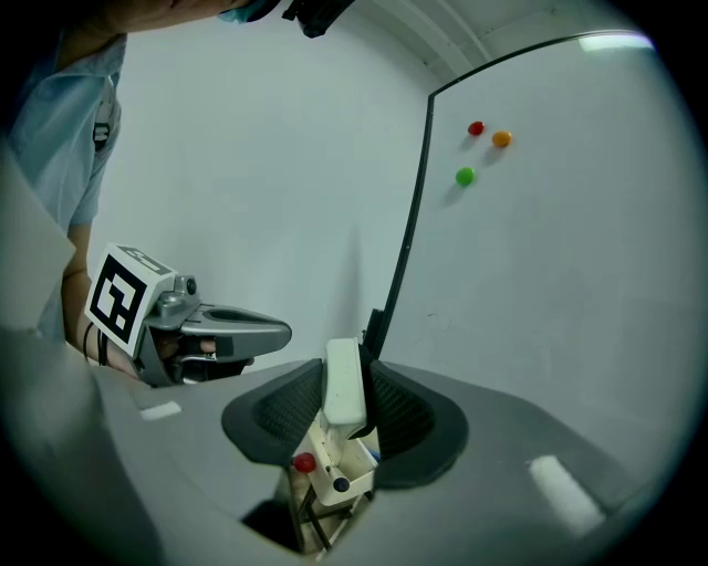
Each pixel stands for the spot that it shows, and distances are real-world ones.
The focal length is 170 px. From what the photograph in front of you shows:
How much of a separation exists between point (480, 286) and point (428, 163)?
0.817 feet

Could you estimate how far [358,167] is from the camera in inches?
25.76

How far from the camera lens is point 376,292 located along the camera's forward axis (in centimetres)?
76.8

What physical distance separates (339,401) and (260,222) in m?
0.565

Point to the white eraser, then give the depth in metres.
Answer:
[343,381], 0.100 metres

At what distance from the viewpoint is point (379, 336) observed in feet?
0.881

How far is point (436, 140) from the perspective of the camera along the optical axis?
0.819 feet

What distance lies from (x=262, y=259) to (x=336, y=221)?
0.308 metres

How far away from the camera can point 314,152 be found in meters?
0.550

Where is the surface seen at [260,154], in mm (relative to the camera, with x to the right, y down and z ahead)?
(-326, -444, 458)

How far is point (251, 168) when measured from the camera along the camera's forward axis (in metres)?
0.453

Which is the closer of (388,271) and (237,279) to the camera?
(237,279)

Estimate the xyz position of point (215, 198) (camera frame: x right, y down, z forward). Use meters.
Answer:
(-0.442, -0.263, 0.411)

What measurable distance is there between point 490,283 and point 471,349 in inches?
2.93

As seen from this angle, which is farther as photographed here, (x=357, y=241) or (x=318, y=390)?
(x=357, y=241)

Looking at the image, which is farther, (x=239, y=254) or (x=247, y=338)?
(x=239, y=254)

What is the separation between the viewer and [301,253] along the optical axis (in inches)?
22.62

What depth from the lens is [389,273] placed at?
0.799 metres
